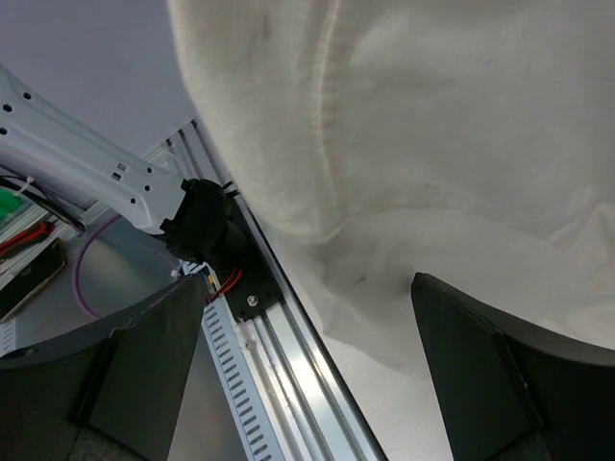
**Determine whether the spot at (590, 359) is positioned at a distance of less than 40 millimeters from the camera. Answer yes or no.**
no

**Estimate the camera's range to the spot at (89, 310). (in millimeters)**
Roughly 593 millimeters.

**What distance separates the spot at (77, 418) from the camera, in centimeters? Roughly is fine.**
About 7 centimeters from the camera.

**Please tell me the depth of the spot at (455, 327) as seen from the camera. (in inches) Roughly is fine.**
Roughly 4 inches from the viewpoint.

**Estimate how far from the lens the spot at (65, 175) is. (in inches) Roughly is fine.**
Around 13 inches.

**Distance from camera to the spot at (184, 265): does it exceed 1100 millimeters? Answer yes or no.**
no

